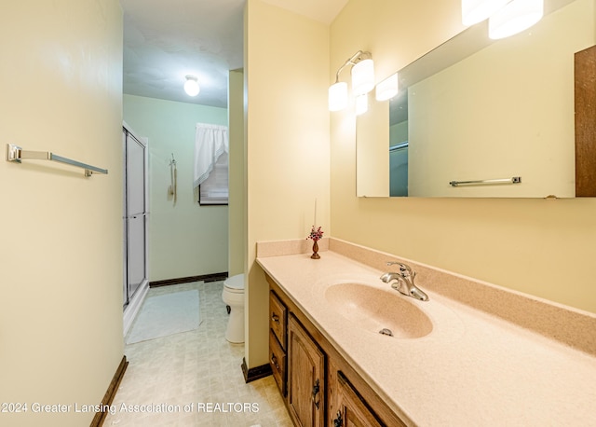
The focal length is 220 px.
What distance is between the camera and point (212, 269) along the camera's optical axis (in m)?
3.31

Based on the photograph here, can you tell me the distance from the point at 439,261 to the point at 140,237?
3116 mm

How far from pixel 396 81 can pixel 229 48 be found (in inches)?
63.0

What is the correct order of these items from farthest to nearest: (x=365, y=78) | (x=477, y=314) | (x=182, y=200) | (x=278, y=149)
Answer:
(x=182, y=200)
(x=278, y=149)
(x=365, y=78)
(x=477, y=314)

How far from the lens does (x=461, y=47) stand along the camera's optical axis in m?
0.85

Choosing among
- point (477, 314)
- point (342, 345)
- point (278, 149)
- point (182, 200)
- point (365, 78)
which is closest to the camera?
point (342, 345)

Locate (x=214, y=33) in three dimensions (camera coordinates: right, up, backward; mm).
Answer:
(-663, 1434, -1790)

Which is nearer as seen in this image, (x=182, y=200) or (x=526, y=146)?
(x=526, y=146)

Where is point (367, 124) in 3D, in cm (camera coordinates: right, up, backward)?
(42, 53, -135)

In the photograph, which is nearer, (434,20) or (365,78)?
(434,20)

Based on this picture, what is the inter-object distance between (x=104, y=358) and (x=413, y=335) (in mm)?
1638

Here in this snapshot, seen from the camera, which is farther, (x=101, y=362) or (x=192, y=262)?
(x=192, y=262)

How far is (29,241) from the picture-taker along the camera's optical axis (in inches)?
29.4

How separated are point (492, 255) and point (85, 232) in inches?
68.6

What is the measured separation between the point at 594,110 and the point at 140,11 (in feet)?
7.96

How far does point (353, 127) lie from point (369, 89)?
240 mm

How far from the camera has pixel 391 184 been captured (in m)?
1.19

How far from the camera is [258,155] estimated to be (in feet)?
4.81

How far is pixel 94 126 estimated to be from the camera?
3.90 ft

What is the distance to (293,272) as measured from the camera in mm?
1188

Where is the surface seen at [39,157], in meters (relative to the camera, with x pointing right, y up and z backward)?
(-0.81, 0.18, -0.70)

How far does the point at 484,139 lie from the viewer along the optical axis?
2.62ft

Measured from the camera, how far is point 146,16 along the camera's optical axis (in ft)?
5.35
